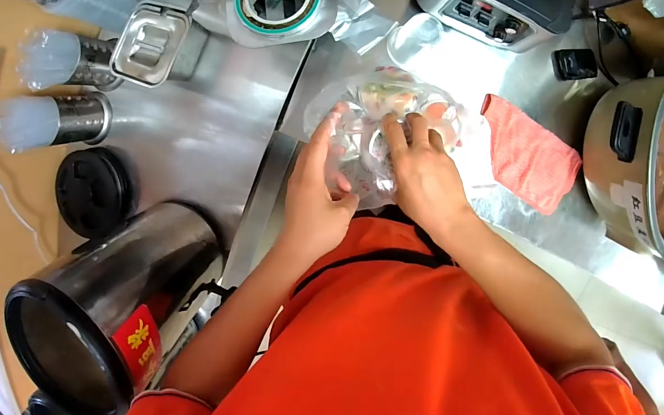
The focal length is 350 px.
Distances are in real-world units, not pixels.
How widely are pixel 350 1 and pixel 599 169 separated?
574mm

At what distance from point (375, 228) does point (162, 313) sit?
34.6 centimetres

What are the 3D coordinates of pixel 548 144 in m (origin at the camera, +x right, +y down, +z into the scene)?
(0.448, -0.135, 0.608)

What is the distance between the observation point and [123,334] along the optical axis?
0.325 metres

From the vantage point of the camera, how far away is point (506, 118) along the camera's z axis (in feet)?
1.979

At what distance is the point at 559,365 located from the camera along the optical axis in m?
0.294

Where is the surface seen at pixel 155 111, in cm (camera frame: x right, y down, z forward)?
(-44.9, -24.8, 77.8)

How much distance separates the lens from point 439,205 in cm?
39.2

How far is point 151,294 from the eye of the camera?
44.2 centimetres

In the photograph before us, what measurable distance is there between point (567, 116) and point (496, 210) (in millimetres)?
269

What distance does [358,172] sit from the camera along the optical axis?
0.509 m

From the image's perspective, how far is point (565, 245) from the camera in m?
0.668

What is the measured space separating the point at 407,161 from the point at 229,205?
40.7 cm

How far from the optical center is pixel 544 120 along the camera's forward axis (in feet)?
2.000

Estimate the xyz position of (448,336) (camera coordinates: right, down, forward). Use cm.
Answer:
(11.4, 12.6, 31.1)

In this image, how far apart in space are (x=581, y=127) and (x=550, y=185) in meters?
0.156

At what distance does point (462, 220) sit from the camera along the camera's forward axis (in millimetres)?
381
